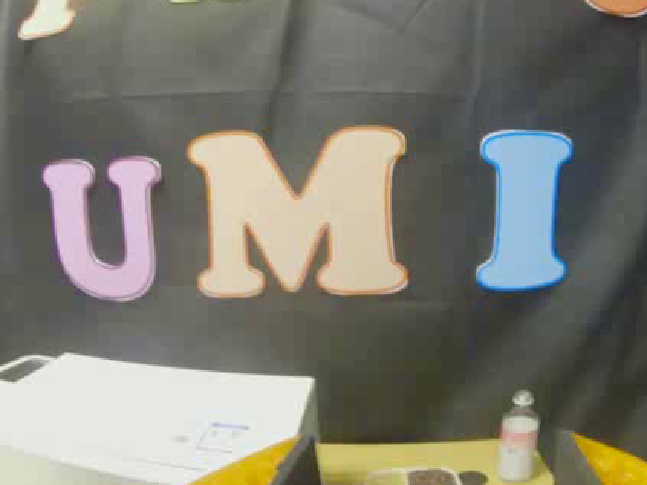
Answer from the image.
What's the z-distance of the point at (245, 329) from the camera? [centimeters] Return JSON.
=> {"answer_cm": 86.7}
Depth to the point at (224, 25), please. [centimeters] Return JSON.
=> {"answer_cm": 79.2}
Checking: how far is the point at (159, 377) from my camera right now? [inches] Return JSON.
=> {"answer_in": 26.3}
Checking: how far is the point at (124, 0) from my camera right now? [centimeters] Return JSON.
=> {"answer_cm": 79.9}
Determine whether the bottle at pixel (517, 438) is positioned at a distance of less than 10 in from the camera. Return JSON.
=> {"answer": false}
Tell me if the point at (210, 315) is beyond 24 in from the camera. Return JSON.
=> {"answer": true}
